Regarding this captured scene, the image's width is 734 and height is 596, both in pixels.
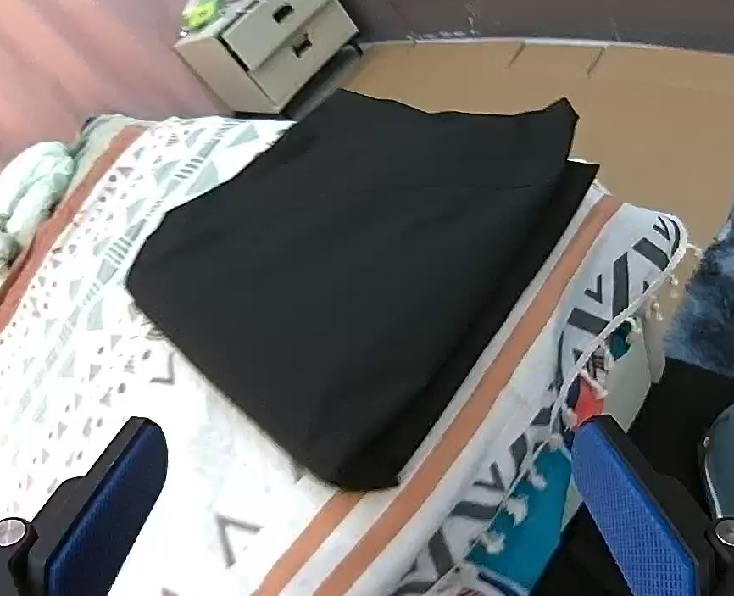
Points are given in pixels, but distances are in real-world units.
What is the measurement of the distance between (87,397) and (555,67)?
1.152 meters

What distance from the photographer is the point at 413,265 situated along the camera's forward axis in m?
0.319

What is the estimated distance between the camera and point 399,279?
1.045 feet

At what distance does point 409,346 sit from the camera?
0.294m

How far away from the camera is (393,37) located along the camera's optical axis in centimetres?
157.2

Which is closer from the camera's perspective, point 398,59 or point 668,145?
point 668,145

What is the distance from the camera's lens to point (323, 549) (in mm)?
291

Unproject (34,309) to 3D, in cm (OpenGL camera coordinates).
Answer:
(-59.5, -2.7, -80.3)

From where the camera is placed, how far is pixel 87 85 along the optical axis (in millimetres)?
1491

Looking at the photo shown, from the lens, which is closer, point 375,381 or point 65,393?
point 375,381

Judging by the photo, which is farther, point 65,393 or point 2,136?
point 2,136

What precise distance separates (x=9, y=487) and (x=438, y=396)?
61.1cm

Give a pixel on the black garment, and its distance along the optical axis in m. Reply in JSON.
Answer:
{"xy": [361, 280], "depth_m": 0.333}

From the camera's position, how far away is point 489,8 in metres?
1.217

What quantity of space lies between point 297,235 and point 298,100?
142.5 centimetres

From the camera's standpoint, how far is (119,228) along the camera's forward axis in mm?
739

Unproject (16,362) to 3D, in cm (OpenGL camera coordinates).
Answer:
(-60.1, -11.7, -75.0)

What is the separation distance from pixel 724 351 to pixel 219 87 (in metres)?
1.658
